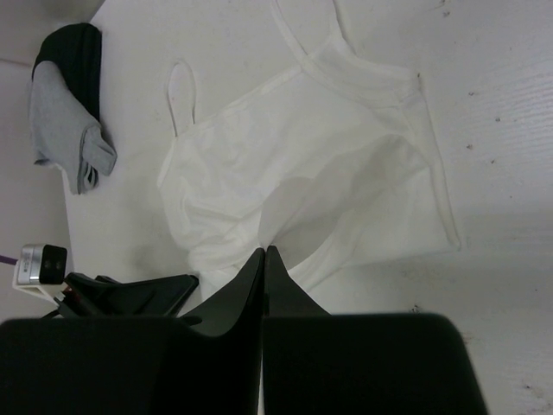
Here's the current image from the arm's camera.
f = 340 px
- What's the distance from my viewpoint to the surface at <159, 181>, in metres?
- 0.439 metres.
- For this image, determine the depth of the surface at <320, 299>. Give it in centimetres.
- 27.8 centimetres.
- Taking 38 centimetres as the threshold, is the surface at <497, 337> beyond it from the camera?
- No.
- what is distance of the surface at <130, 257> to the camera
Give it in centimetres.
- 51.8 centimetres.
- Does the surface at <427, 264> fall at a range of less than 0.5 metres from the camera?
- Yes.
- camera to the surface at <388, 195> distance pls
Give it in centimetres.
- 23.0 centimetres.
